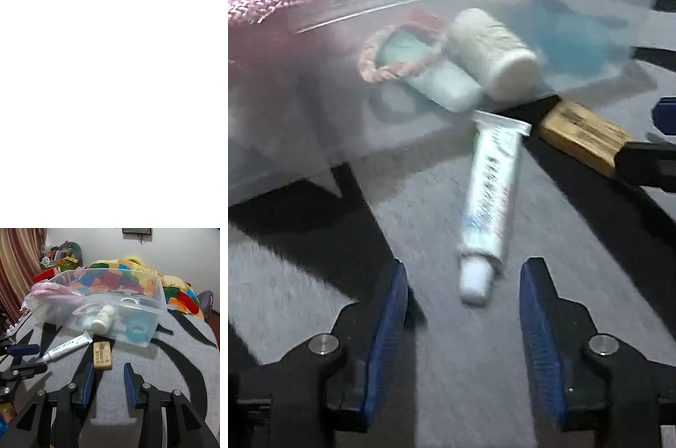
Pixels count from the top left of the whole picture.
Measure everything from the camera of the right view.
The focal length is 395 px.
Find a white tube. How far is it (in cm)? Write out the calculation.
Position in the image: (489, 198)
Endpoints: (465, 206), (511, 215)
Apparent span = √((511 - 465)² + (215 - 206)²) = 47 px
True span ≈ 1.7 cm
Depth = focal length × true span / apparent span = 395 × 1.7 / 47 = 14.3 cm
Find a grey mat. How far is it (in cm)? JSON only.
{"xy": [260, 270], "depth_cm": 13.2}
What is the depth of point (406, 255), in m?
0.141
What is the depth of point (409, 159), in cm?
16.7
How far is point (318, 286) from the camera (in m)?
0.131
